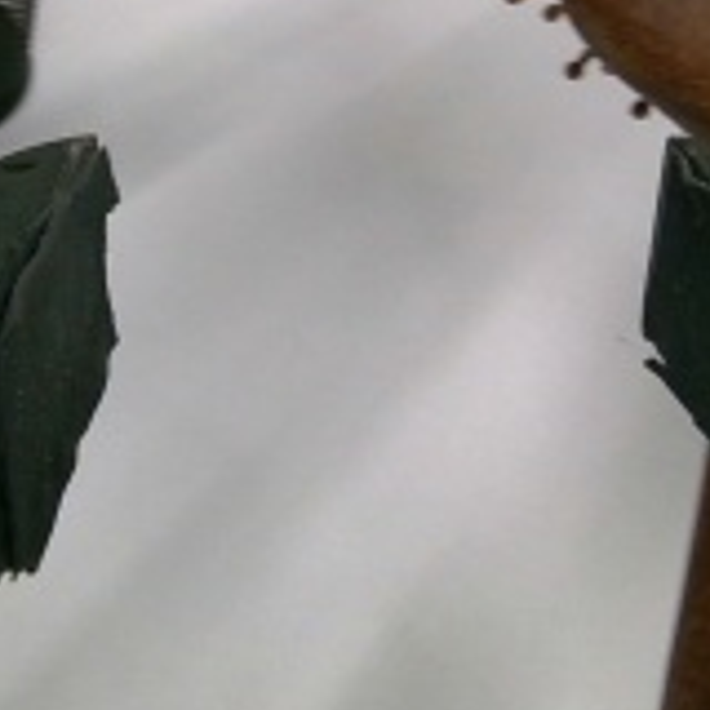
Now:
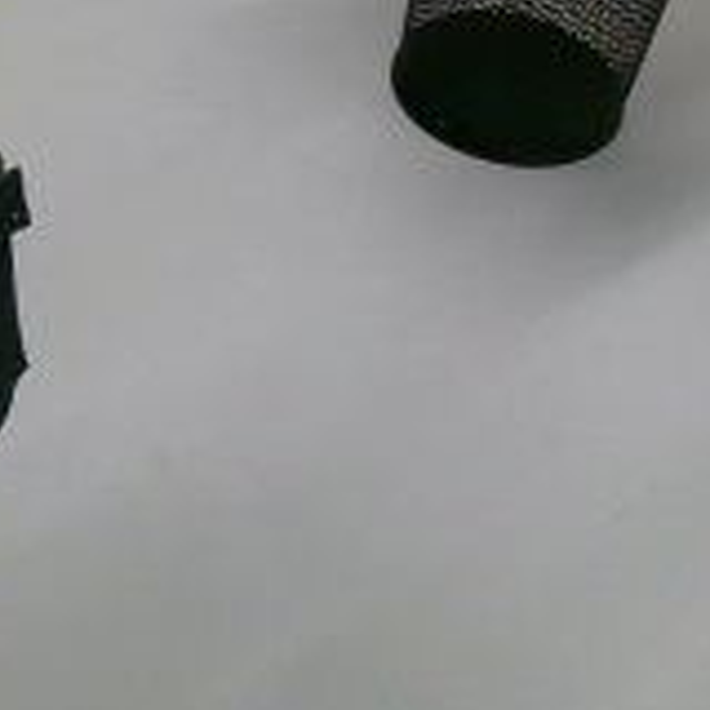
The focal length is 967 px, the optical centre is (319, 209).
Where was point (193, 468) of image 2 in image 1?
out of view
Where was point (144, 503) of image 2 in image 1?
out of view
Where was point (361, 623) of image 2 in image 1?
out of view
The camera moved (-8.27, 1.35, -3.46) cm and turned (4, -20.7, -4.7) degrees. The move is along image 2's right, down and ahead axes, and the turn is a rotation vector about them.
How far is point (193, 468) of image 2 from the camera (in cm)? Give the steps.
Same point in image 1: out of view, so can't triangulate
Depth by eye ≈ 23.0 cm
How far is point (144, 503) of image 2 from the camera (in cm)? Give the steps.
Same point in image 1: out of view, so can't triangulate
Depth by eye ≈ 22.2 cm
